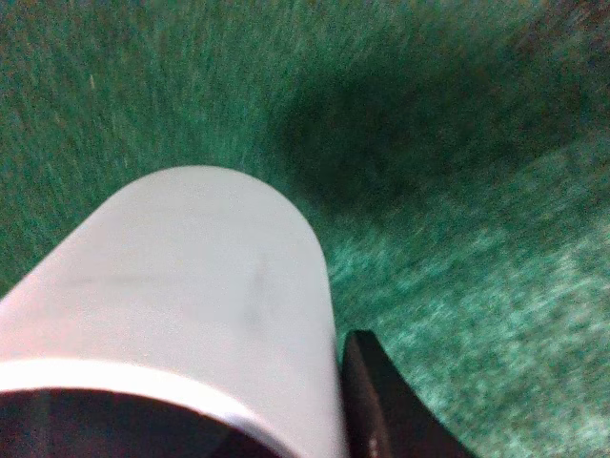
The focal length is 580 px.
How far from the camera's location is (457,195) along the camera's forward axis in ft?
0.810

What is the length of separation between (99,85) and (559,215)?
0.200 metres

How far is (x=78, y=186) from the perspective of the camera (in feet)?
0.864

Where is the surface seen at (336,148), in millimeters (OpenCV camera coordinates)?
(14, -33, 244)

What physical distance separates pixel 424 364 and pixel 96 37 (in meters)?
0.206

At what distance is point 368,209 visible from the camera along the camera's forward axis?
25.3 cm

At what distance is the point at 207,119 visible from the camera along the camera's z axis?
245mm

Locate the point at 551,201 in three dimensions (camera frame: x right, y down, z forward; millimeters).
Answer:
(103, -10, 244)

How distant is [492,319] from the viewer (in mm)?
268

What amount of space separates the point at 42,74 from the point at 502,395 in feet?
0.834

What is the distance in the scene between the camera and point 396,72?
9.04 inches

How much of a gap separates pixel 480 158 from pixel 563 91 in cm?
3.9

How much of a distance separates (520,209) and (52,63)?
0.671ft

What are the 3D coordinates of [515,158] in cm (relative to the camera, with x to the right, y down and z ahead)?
(8.6, -2.8, 23.8)

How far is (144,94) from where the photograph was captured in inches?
9.59

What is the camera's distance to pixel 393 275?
26.5 centimetres

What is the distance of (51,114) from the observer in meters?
0.251

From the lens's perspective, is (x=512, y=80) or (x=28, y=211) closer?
(x=512, y=80)

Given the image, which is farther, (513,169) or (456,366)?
(456,366)

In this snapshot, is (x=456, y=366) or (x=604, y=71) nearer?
(x=604, y=71)

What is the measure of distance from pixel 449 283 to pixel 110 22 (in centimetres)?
18.1
